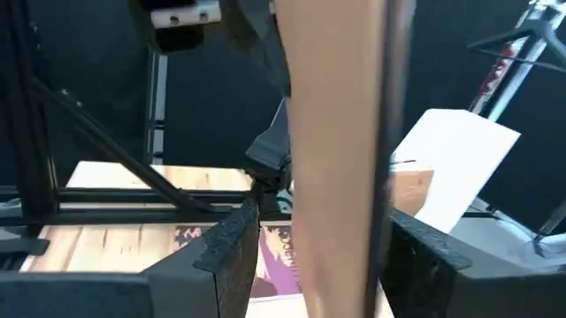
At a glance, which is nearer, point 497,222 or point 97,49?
point 97,49

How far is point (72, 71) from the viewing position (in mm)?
1059

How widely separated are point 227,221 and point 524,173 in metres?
2.97

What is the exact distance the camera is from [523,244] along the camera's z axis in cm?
216.1

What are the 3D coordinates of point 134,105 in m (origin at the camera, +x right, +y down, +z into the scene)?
(-0.630, -0.231, 1.196)

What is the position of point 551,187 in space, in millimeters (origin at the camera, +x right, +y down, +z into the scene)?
(2063, 211, 2189)

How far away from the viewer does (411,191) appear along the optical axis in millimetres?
433

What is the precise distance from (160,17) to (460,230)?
247.2 cm

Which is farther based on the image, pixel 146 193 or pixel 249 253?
pixel 146 193

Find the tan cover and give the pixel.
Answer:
(336, 132)

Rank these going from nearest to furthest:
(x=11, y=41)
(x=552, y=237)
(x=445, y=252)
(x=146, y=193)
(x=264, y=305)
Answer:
1. (x=445, y=252)
2. (x=11, y=41)
3. (x=264, y=305)
4. (x=146, y=193)
5. (x=552, y=237)

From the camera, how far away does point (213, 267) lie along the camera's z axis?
5.8 cm

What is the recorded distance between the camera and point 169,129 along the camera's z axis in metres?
1.29

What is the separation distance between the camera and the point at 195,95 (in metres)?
1.24

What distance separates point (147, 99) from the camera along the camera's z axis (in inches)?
47.07

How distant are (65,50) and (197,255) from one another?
51.31 inches

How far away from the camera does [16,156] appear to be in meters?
0.38

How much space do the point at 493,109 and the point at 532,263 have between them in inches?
53.54
